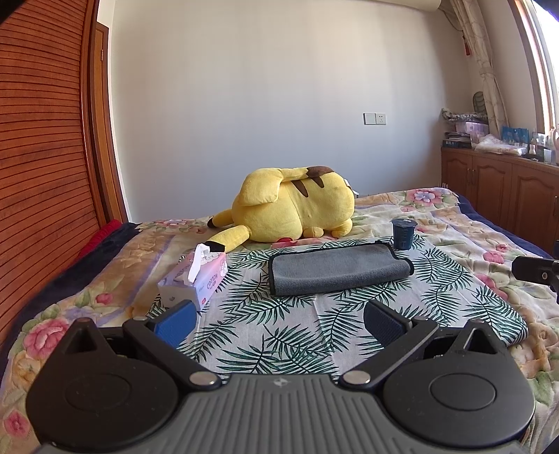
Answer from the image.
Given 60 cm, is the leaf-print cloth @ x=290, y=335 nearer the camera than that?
Yes
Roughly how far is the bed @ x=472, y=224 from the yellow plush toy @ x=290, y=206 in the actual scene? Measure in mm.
656 mm
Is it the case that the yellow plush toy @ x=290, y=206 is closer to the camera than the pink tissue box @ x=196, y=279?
No
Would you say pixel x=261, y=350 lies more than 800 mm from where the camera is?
No
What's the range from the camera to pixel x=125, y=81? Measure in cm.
137.5 cm
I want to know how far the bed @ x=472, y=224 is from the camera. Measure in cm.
74.8 cm
